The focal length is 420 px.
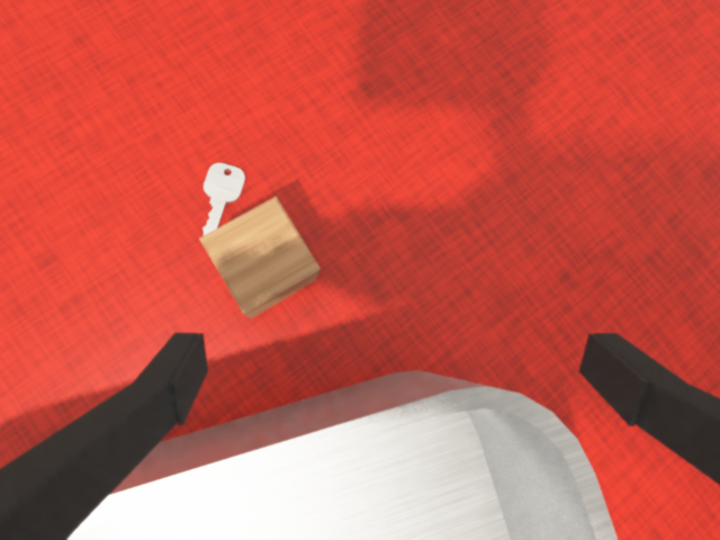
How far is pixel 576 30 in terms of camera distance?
0.871 ft

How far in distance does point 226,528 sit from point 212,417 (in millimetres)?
48

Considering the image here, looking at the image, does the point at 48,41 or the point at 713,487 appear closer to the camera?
the point at 48,41

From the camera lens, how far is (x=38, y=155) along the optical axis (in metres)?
0.199

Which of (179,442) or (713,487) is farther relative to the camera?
(713,487)

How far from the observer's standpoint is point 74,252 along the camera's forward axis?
0.195 meters

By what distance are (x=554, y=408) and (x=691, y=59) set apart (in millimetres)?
234

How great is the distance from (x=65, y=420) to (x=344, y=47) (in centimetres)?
23.9

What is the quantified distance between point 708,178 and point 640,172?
1.68 inches

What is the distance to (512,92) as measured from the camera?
251 millimetres

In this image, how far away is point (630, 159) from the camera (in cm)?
25.6

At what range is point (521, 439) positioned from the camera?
6.54 inches

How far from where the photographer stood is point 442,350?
0.715 feet

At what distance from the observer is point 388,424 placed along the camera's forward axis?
0.133 meters

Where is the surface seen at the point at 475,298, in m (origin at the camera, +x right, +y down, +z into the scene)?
(0.060, 0.015, 0.226)

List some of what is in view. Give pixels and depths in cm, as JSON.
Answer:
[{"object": "cube", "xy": [261, 258], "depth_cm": 17.3}, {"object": "key", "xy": [222, 191], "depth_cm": 20.9}]

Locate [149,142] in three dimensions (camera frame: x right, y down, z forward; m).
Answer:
(-0.111, -0.066, 0.210)
